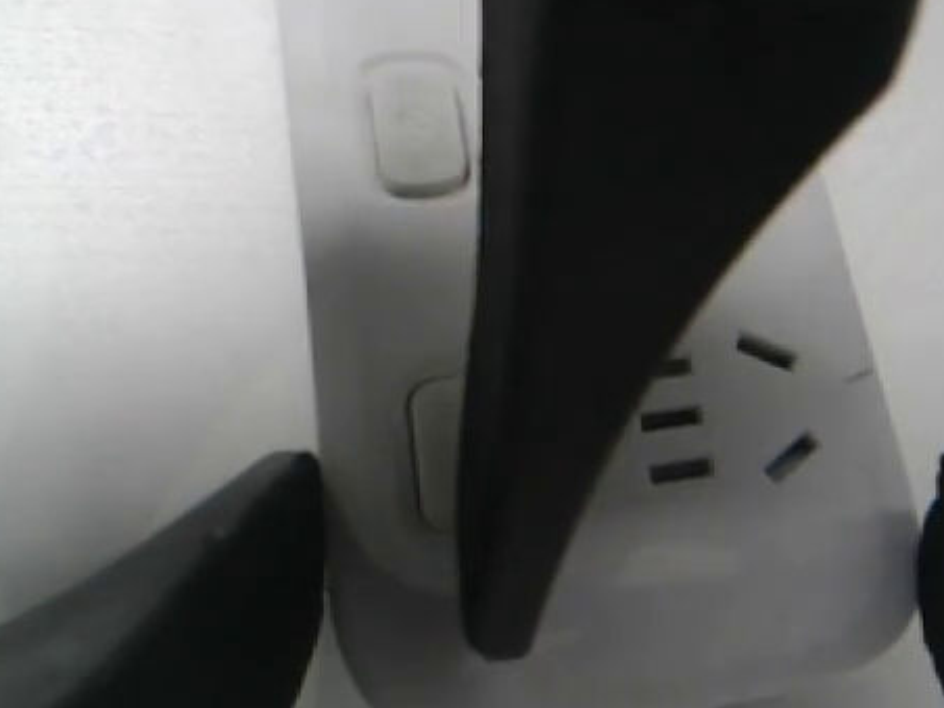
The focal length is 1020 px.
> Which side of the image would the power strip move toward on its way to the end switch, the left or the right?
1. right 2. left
2. left
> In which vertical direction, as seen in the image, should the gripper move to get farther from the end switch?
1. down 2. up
1. down
